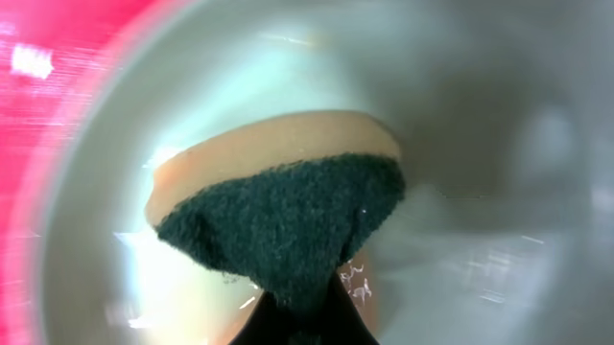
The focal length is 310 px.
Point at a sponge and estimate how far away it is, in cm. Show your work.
Position in the image: (273, 197)
Edge pixels: (212, 139), (359, 248)
Apparent size = sqrt((359 - 212)^2 + (248 - 139)^2) = 183 px
Real size ≈ 5.3 cm
Distance = focal length * real size / apparent size = 310 * 5.3 / 183 = 9.0 cm
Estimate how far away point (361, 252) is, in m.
0.102
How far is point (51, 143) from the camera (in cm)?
8.1
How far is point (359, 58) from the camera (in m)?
0.083
